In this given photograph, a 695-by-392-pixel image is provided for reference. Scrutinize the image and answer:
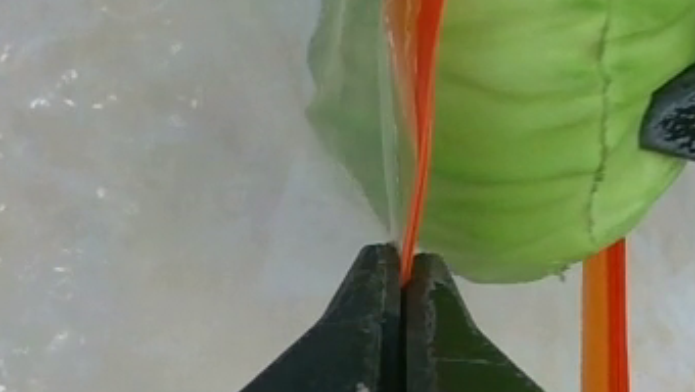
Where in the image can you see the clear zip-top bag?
(31, 101)

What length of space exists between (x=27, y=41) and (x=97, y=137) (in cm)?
4.3

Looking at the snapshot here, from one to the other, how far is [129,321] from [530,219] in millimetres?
186

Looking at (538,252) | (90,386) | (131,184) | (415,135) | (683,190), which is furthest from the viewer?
(683,190)

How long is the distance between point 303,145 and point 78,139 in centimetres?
8.6

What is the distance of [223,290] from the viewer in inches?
12.83

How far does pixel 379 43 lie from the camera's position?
5.66 inches

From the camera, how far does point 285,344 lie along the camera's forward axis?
1.080 ft

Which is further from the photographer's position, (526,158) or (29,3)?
(29,3)

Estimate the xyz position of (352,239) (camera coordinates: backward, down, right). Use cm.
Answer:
(-35.3, 1.7, 0.3)

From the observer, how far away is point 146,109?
13.12 inches

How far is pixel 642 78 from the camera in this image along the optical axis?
0.158m

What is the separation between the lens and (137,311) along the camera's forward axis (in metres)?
0.311

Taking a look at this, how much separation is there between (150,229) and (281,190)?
5.3 cm

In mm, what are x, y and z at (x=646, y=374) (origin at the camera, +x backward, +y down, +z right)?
(-395, 81, 136)

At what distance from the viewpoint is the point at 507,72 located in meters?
0.148

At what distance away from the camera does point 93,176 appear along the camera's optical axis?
0.318 m

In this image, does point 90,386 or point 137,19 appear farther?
point 137,19
